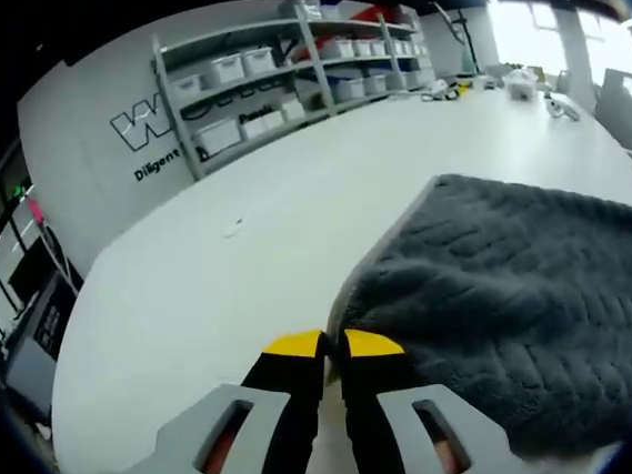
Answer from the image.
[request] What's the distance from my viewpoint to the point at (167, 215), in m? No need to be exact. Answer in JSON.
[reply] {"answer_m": 0.58}
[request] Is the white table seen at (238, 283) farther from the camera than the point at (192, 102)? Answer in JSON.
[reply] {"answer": false}
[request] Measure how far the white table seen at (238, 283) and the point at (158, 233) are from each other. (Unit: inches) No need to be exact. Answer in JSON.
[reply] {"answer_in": 16}
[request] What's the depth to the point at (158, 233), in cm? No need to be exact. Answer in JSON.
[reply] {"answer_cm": 47}
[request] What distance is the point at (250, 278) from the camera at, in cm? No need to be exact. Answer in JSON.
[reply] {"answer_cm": 22}
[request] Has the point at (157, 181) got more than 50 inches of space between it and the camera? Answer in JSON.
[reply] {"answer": true}
